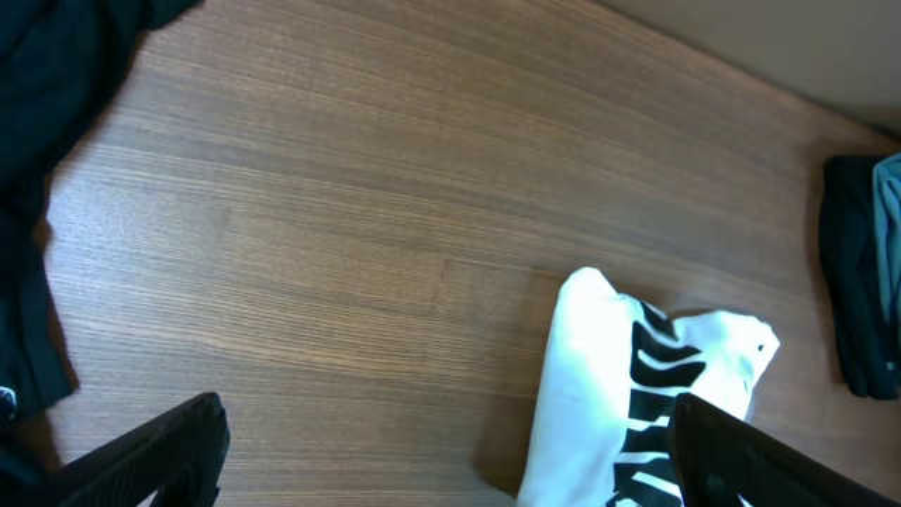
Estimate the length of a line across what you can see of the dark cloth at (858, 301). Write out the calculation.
Physical size ~ 26.9 cm
Endpoints: (848, 157), (866, 396)
Apparent size = sqrt((866 - 848)**2 + (396 - 157)**2) = 240 px
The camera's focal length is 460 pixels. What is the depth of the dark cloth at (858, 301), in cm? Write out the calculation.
Distance = focal length * physical size / apparent size = 460 * 26.9 / 240 = 51.6 cm
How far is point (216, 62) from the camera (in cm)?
33.1
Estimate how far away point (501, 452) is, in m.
0.38
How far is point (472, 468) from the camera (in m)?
0.37
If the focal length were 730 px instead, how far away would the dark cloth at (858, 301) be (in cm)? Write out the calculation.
Distance = focal length * physical size / apparent size = 730 * 26.9 / 240 = 81.8 cm
